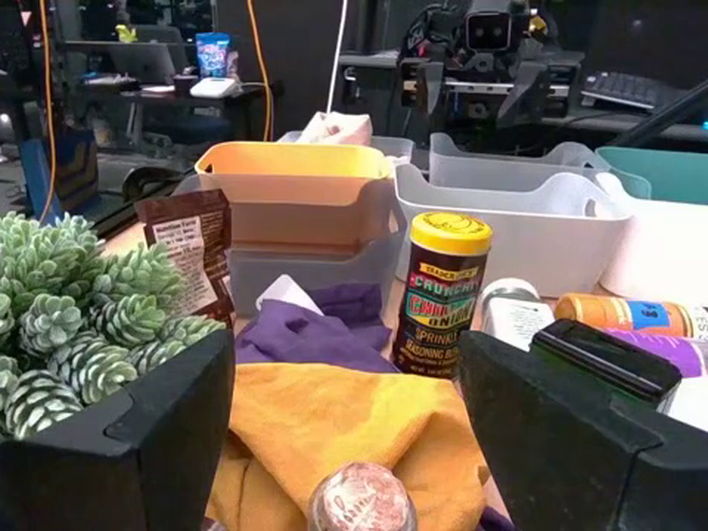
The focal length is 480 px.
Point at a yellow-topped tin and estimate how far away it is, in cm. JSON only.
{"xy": [449, 233], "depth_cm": 28.6}
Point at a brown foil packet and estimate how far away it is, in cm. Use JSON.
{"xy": [186, 220], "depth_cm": 26.4}
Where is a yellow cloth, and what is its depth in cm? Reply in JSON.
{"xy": [320, 415], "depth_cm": 24.6}
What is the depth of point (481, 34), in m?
0.504
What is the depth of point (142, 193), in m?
0.646
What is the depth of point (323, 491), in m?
0.177
